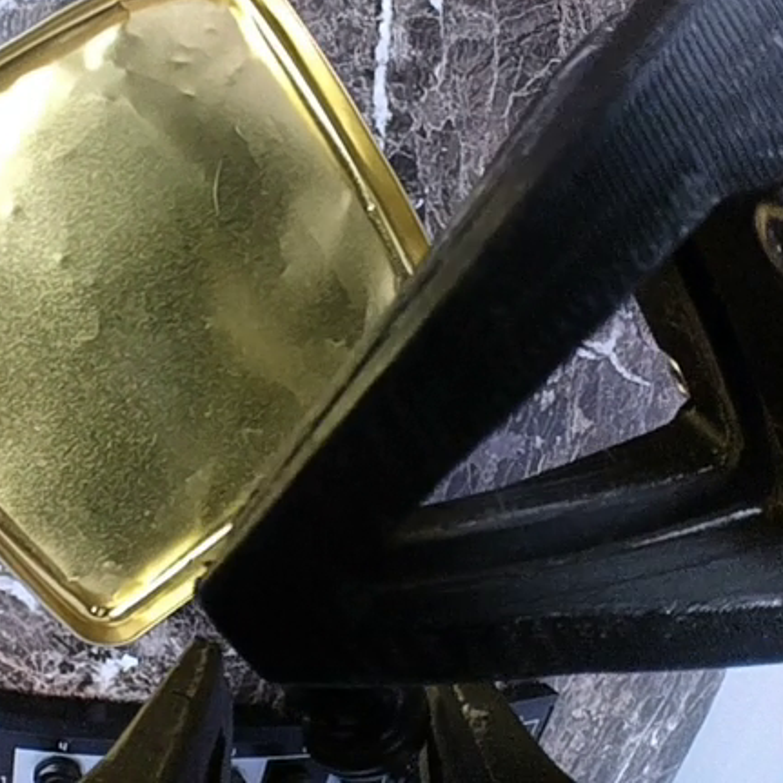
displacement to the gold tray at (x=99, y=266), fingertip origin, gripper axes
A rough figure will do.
69 mm to the left, 32 mm up and 111 mm forward in the hand's frame.
